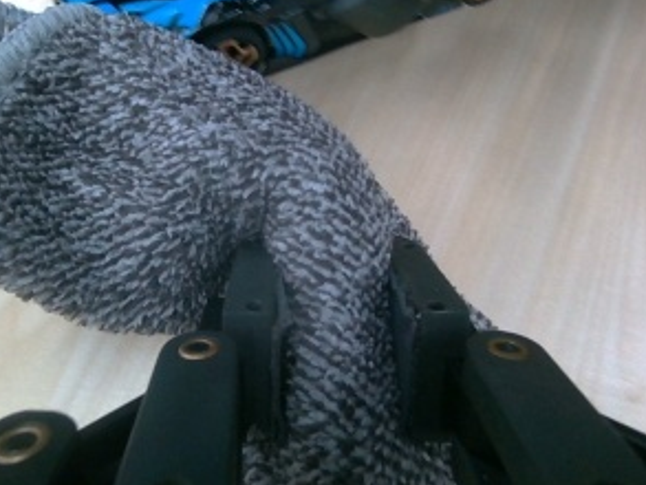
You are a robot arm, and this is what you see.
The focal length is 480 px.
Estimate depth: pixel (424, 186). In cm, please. 17.5
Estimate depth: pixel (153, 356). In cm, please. 14.8
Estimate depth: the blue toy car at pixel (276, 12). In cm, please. 11.6
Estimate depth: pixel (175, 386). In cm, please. 6.2
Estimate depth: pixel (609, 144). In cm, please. 18.6
